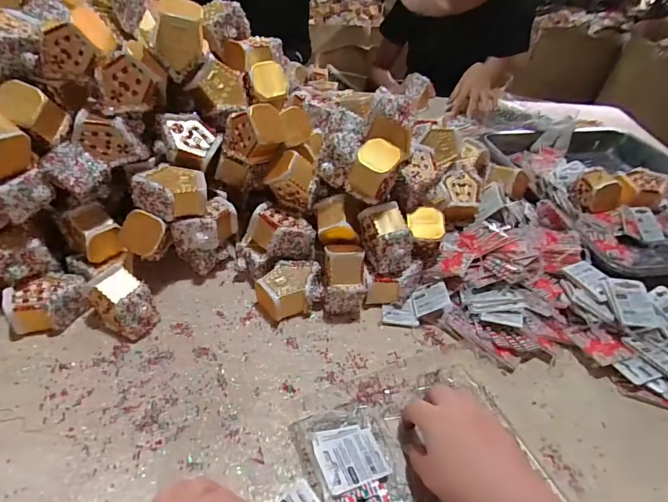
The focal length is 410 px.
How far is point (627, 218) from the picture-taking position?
66.5cm

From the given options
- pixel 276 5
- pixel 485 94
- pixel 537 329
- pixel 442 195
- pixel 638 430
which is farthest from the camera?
pixel 276 5

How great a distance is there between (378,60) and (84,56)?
1104 mm

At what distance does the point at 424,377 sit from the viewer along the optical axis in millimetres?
455

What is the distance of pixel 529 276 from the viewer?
52.5 cm

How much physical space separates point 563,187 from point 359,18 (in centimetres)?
200.9

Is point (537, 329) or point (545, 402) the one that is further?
point (537, 329)

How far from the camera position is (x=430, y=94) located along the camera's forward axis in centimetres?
108.0

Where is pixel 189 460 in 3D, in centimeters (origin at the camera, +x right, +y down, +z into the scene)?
(-13.3, 19.3, 36.7)

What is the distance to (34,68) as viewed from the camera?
0.436 metres

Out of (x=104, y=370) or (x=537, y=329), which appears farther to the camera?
(x=537, y=329)

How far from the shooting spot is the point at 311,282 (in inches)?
19.74

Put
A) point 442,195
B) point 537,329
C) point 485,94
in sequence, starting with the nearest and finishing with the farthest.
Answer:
1. point 537,329
2. point 442,195
3. point 485,94

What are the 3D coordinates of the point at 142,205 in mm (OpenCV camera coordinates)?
(-231, -55, 474)

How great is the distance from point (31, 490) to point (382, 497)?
30.3 cm

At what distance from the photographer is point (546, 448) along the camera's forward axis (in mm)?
410

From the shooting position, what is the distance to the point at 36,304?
439mm

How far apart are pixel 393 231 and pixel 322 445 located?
0.248 meters

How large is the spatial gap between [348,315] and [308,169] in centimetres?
19.2

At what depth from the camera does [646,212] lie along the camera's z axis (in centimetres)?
67.8

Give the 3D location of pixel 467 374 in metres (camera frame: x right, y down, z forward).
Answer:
(0.148, 0.138, 0.463)

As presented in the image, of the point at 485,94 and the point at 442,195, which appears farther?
the point at 485,94

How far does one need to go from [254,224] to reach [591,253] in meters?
0.453
